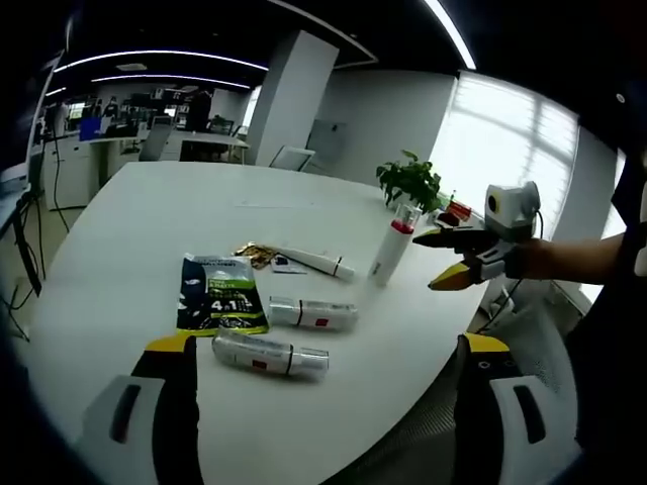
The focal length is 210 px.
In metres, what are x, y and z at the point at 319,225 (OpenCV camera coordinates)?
(-0.024, -0.045, 0.598)

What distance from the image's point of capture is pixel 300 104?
8.503ft

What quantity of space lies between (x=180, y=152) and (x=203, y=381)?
2.407m

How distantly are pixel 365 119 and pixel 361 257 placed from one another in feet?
10.293

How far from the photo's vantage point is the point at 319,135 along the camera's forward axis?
3557 millimetres

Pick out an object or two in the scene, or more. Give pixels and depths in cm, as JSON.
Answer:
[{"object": "dark sachet", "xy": [215, 293], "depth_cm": 26.0}]

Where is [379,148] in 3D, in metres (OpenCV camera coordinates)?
(0.738, -1.358, 2.822)

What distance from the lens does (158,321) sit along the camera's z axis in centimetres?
18.5

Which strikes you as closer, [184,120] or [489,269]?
[489,269]

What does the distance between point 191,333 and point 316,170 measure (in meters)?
3.776

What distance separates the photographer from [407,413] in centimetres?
17.9

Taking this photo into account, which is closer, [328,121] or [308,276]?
[308,276]

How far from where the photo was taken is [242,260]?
34.8 centimetres

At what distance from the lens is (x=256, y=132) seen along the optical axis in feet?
8.672

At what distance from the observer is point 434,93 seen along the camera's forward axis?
2.122 m

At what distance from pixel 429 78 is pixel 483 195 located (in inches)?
71.92

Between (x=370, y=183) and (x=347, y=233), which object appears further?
(x=370, y=183)

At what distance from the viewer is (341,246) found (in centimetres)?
52.6
